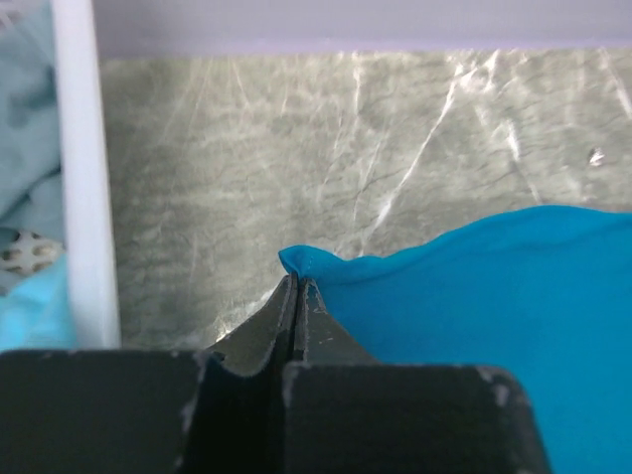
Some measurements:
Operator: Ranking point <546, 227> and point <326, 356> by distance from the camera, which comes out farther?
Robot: Point <546, 227>
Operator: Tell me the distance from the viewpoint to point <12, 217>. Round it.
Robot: ~8 in
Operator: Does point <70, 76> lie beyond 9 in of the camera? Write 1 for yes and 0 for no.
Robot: 0
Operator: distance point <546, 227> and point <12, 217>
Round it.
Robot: ~12 in
